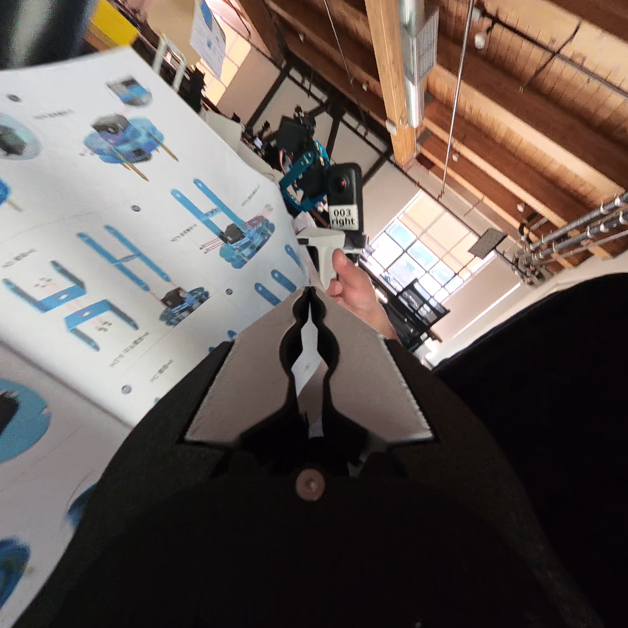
range to the spot at 524,622 - 1.5 inches.
nearest pick (the spot at 272,371, the spot at 513,51) - The spot at 272,371.
the spot at 194,234 vs the spot at 531,330 nearer - The spot at 194,234.
